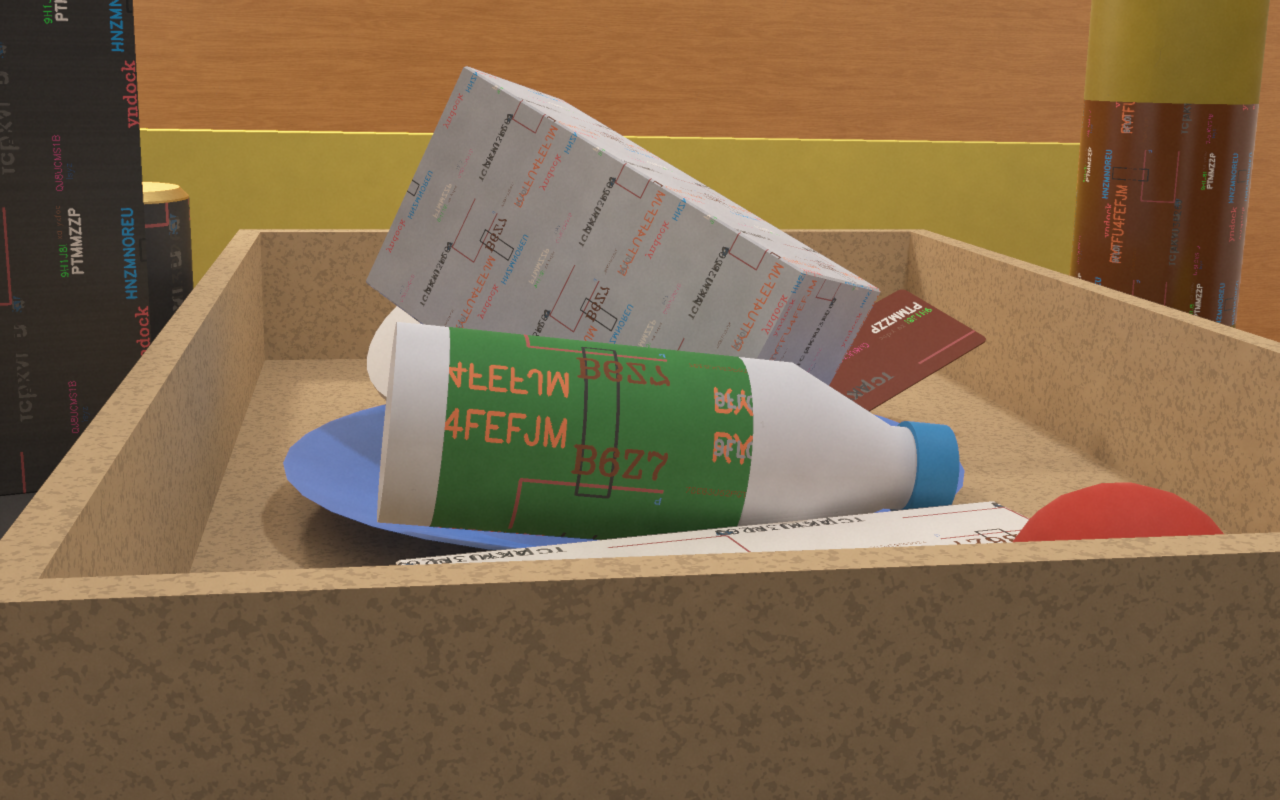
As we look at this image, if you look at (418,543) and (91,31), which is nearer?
(418,543)

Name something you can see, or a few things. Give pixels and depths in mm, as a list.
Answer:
- bottle (633, 440): 428 mm

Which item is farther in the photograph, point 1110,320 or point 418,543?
point 1110,320

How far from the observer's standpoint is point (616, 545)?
41.7 centimetres

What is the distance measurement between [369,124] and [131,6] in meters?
3.15

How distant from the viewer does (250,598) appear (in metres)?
0.28

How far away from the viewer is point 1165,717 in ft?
1.04

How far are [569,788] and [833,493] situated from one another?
0.566 ft

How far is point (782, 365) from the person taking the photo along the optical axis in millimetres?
457

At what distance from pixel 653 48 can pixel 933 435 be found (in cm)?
351.7

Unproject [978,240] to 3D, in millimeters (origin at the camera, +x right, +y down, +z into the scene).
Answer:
(233, -110, 1043)

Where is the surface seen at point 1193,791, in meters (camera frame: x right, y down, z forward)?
(0.118, 0.083, 0.322)

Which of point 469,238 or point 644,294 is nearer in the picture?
point 644,294

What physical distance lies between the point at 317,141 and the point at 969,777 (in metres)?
0.79

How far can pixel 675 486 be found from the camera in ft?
1.42

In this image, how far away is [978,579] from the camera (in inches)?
11.91

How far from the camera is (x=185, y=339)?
521 millimetres

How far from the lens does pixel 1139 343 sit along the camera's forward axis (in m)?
0.63
